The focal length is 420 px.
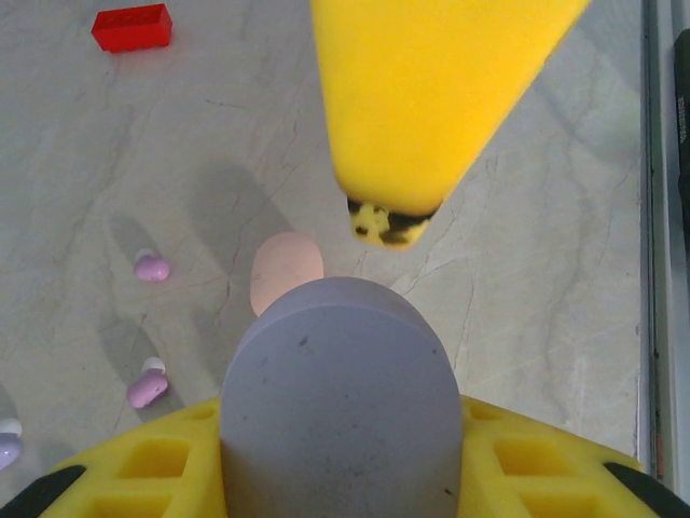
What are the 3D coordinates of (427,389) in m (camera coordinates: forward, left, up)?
(0.065, -0.014, -0.020)

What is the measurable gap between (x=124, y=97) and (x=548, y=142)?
1.138ft

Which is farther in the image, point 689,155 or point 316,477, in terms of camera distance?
point 689,155

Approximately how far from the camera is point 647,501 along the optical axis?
53mm

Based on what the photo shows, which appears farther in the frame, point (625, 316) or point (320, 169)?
point (320, 169)

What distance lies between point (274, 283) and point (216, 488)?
0.575 feet

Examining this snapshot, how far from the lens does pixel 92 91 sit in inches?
14.67

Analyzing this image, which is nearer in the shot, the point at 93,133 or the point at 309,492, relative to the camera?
the point at 309,492

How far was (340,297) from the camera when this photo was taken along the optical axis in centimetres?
6.7

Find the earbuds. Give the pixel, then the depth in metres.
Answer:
(151,266), 0.263 metres

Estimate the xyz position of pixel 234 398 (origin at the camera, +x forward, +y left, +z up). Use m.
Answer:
(0.066, 0.016, -0.022)

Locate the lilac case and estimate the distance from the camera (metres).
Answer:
[343,399], 0.064 metres

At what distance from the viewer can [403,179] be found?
0.06 metres

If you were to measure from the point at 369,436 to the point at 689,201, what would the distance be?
0.30 metres

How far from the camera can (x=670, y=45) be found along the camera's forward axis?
0.34 meters

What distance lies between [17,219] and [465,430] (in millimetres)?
355

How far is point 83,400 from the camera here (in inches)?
9.41

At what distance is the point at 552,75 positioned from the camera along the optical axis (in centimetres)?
33.5

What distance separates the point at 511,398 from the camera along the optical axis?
220mm
